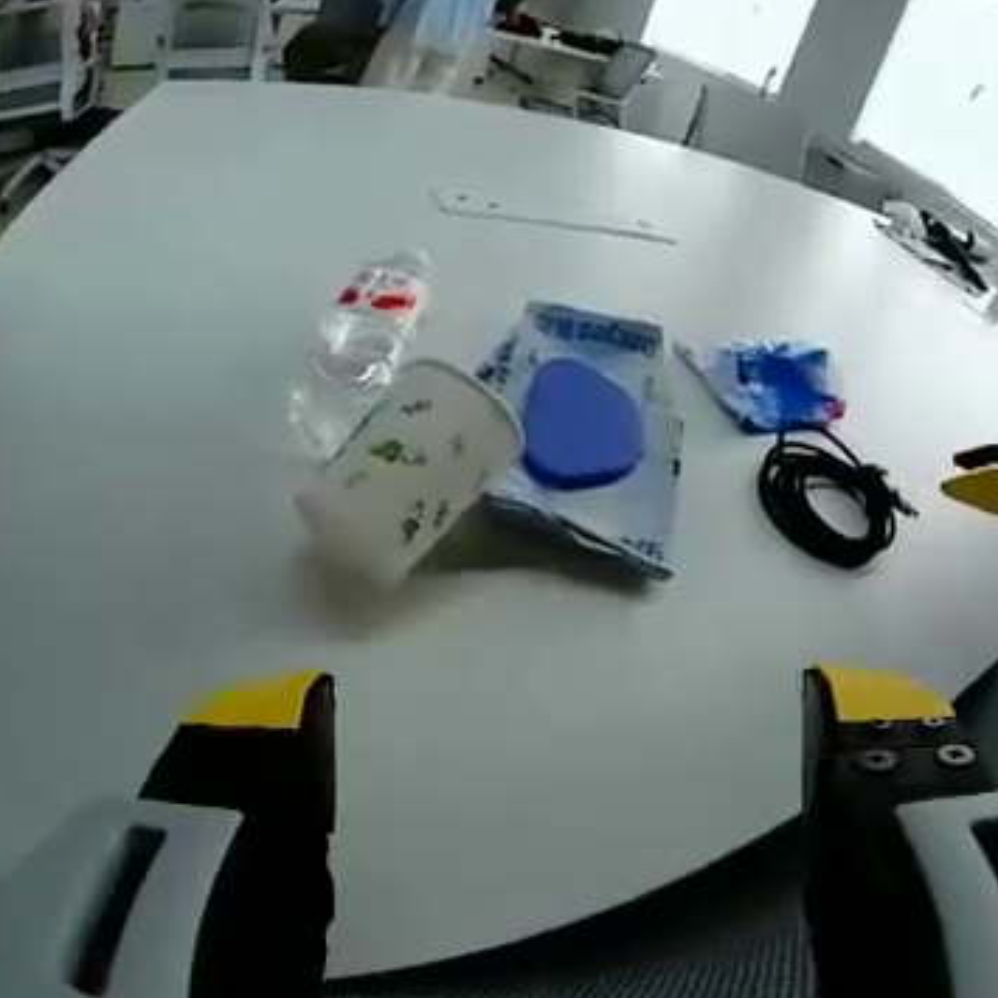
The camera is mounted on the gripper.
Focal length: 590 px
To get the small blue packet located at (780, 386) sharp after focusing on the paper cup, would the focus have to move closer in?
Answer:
No
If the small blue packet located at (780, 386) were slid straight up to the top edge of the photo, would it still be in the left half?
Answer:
No
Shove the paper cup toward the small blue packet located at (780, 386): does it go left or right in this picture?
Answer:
Right
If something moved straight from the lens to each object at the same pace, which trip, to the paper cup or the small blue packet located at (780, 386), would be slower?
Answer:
The small blue packet
